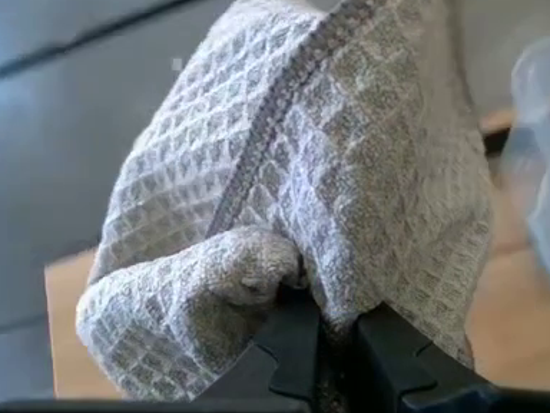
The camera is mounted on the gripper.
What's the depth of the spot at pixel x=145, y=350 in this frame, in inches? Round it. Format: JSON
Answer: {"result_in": 5}
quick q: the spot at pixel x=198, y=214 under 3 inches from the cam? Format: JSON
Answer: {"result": false}
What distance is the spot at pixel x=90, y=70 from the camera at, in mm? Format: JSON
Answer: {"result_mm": 1866}
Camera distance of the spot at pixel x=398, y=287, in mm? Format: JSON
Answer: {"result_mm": 98}
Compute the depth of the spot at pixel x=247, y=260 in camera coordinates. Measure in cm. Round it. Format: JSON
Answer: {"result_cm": 10}
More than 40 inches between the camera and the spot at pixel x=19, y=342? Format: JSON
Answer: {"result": true}
